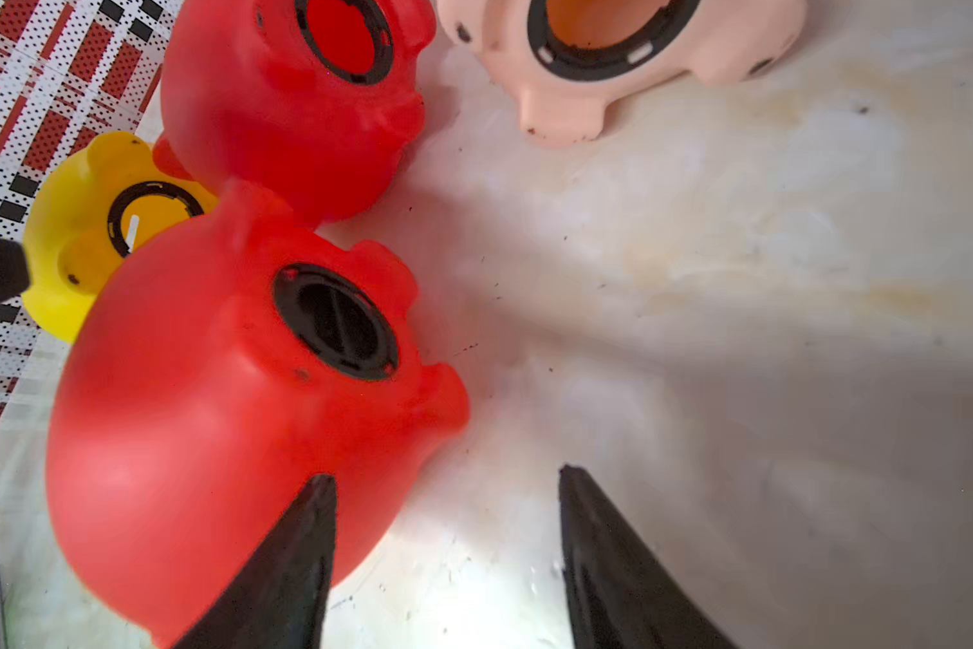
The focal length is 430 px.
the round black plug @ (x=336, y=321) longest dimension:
0.041 meters
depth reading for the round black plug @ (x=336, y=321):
0.120 meters
